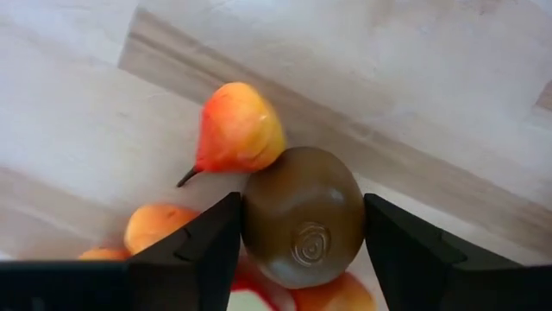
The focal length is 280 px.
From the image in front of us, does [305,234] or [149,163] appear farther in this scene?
[149,163]

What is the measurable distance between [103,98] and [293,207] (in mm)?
81

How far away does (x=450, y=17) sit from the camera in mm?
105

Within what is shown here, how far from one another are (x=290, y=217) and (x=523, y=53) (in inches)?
4.46

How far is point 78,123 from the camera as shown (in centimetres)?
10.5

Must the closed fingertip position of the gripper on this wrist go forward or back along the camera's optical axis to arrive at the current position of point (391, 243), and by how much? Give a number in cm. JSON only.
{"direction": "back", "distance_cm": 2.8}

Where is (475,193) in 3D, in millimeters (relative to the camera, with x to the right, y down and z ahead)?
(89, 16, 124)

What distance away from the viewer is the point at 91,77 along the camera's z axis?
10.1cm

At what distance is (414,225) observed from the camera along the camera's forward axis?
7.7 cm

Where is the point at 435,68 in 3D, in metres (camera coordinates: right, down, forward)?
(0.062, -0.035, 0.110)

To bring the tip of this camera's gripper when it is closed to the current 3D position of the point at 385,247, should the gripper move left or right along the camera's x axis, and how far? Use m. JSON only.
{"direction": "right", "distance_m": 0.023}

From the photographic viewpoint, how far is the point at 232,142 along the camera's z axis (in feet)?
0.283

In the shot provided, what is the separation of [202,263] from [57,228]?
90 millimetres

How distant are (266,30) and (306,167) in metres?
0.052

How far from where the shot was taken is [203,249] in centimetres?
6.4

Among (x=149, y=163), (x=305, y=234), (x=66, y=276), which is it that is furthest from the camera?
(x=149, y=163)

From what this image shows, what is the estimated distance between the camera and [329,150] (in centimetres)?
11.5

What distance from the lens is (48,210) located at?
0.368ft

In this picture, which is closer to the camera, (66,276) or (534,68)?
(66,276)

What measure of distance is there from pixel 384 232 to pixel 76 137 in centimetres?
11.5

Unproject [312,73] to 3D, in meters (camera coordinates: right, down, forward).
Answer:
(0.014, -0.032, 0.107)

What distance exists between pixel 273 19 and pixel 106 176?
0.290 ft

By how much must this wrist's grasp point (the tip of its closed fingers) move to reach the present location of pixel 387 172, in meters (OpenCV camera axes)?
(0.036, -0.012, 0.010)

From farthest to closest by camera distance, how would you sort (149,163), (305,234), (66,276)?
(149,163) → (305,234) → (66,276)

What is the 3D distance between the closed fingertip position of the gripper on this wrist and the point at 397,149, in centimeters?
4.6

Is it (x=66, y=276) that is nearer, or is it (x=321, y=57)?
(x=66, y=276)

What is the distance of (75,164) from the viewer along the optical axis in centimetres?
10.9
